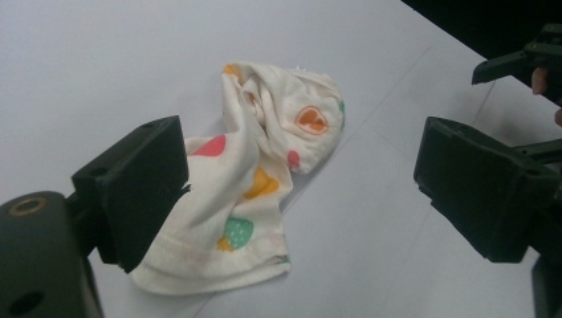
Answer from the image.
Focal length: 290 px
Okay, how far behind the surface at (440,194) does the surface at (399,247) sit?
Around 13.4 cm, I think.

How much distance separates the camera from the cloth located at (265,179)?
Looks like 20.2 cm.

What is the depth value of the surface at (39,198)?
The depth is 6.6 cm.

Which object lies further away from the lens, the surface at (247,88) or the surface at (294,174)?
The more distant is the surface at (294,174).

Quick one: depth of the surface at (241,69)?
Approximately 20.8 cm.

